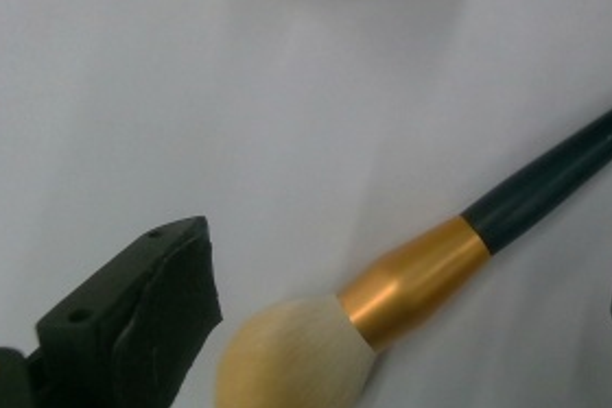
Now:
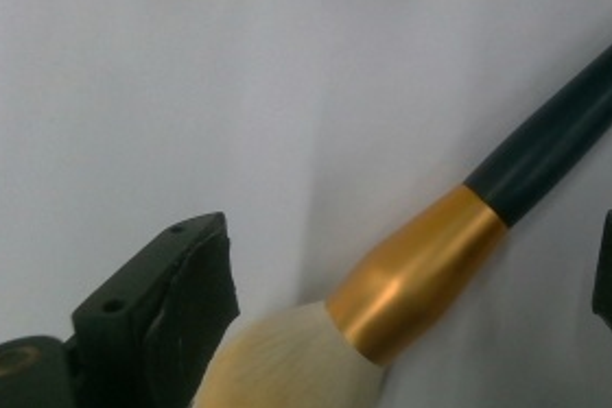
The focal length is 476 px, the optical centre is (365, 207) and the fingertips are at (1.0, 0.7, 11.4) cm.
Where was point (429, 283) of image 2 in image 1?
[422, 287]
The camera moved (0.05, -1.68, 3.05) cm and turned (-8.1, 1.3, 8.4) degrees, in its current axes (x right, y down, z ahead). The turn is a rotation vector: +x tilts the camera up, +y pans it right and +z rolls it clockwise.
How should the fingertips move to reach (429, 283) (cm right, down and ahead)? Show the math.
Match in image 1: (422, 287)
Lens distortion: small
With the camera's turn undone = (422, 287) rotated by (8.1, -1.3, -8.4) degrees = (416, 211)
Parallax in y = 211 - 283 = -72 px
Pixels from centre = 211 - 207 = 4 px
Depth = (focal length · move down - pixels from centre · move ahead) / parallax = (476 · (-1.68) - 4 · 3.05) / (-72) = (-799.68 - 12.2) / (-72) = -811.88 / (-72) = 11.3 cm
Right of the camera = (x - centre x) · depth / focal length = (429 - 365) · 11.3 / 476 = 1.5 cm
Down from the camera = (y - centre y) · depth / focal length = (283 - 207) · 11.3 / 476 = 1.8 cm
Offset = (right, down, depth) - fingertips = (1.5, 1.8, 11.3) - (1.0, 0.7, 11.4) = (0.5, 1.1, -0.1) cm
Is that point where the fingertips would close? maybe
